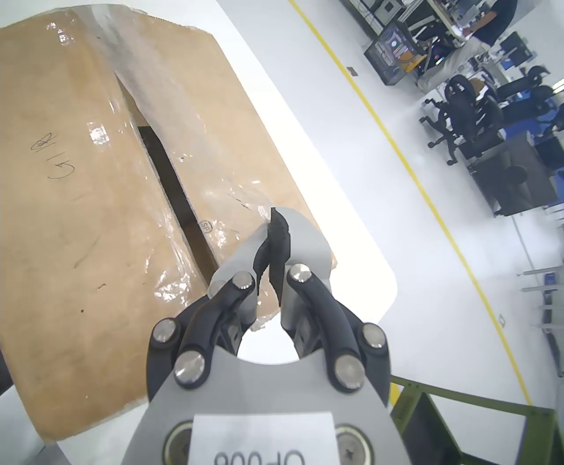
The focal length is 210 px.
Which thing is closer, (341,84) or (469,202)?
(341,84)

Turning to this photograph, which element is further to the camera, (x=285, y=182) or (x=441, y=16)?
(x=441, y=16)

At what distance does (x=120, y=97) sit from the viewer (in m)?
0.160

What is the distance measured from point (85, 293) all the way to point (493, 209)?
13.272 ft

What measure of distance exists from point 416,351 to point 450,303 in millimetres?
638

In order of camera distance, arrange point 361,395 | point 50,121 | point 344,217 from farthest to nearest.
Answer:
point 344,217 > point 50,121 > point 361,395

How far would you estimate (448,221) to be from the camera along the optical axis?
1975 mm

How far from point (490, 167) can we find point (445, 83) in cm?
134.6

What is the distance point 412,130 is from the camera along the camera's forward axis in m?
2.177

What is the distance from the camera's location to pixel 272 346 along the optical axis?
324 mm

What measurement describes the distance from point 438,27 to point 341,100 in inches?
64.28

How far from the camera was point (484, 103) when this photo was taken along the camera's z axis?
1986mm

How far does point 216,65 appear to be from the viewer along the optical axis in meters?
0.215

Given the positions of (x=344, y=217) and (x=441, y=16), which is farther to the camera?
(x=441, y=16)

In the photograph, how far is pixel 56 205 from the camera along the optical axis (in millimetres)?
126

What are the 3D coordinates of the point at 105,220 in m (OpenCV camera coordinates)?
(-0.110, -0.004, 0.135)

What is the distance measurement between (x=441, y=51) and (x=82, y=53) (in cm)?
387.3

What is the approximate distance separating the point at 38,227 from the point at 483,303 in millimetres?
2914

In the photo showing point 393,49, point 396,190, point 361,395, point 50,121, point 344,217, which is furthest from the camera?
point 393,49

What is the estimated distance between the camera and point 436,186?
2060 mm

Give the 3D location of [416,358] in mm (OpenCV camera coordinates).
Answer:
(934, 858, 1299)

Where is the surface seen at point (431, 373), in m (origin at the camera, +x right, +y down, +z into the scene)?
(1.078, 0.993, 1.327)

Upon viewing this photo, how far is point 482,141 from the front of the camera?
7.270ft
